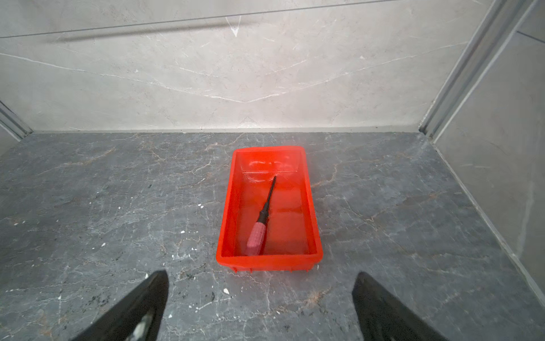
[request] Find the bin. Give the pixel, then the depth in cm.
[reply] (270, 262), 23.1 centimetres
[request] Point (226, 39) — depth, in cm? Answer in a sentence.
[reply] From the lens, point (226, 39) is about 38.5 centimetres away.
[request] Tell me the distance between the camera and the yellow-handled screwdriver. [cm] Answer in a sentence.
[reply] No yellow-handled screwdriver in view, so I can't say.
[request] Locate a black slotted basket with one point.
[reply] There isn't a black slotted basket in this view.
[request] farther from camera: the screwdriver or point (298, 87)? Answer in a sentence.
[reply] Given the screwdriver and point (298, 87), the farther one from the lens is point (298, 87).
